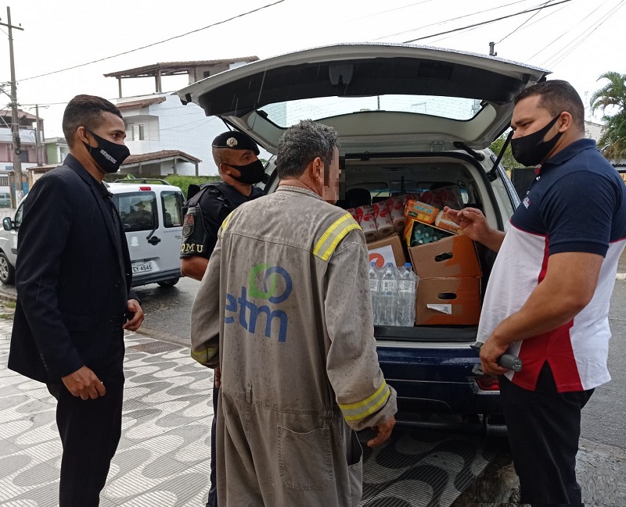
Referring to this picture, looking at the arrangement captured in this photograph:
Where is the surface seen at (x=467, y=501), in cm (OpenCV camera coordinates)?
(80, 129, 258)

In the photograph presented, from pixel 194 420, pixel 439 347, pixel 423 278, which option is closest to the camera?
pixel 439 347

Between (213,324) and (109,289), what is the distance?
513 millimetres

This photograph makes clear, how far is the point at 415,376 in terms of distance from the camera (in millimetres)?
2457

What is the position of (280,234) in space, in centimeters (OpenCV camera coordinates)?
(-11, -6, 162)

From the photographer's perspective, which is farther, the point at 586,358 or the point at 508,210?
the point at 508,210

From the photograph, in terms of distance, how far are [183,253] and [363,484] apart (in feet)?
5.23

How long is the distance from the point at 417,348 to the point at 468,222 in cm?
73

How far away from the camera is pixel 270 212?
1674 mm

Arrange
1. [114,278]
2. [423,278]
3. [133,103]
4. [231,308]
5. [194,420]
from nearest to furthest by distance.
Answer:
[231,308]
[114,278]
[423,278]
[194,420]
[133,103]

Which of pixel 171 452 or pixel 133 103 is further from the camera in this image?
pixel 133 103

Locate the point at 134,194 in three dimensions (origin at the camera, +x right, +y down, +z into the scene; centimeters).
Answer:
(-283, -94, 788)

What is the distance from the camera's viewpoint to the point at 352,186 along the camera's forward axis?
4.18m

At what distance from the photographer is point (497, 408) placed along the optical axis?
2.45 meters

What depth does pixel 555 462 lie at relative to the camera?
5.98 feet

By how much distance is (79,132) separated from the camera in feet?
6.82

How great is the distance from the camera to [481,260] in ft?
10.3

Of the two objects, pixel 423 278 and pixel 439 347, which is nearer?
pixel 439 347

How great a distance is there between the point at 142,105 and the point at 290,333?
31.6 meters

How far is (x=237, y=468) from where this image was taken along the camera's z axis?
179 cm

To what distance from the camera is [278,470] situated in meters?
1.62

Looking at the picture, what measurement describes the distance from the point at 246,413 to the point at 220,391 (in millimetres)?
175

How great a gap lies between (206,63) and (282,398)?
35.8 m
